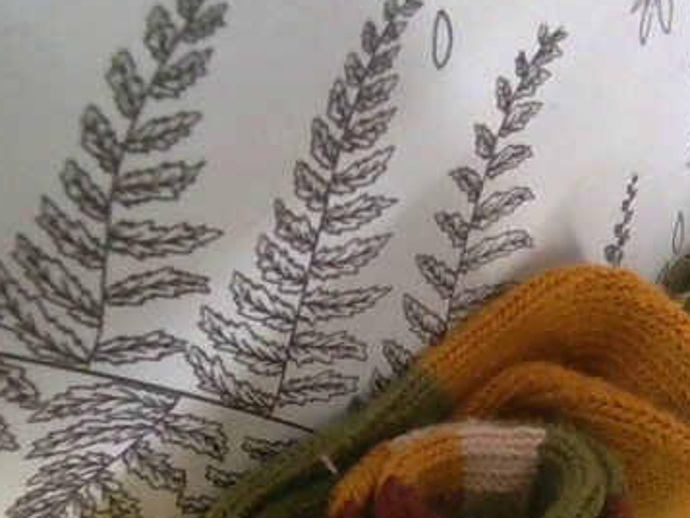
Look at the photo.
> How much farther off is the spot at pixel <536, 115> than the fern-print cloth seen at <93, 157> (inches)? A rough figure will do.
1 inch
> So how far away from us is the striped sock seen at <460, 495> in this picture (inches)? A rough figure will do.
3 inches
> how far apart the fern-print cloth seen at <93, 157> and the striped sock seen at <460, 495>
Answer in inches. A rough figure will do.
2 inches
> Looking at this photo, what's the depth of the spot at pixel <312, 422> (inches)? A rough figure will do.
3 inches
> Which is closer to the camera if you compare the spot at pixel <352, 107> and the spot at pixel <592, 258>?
the spot at pixel <352, 107>
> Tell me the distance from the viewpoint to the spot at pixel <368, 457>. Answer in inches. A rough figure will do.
3 inches
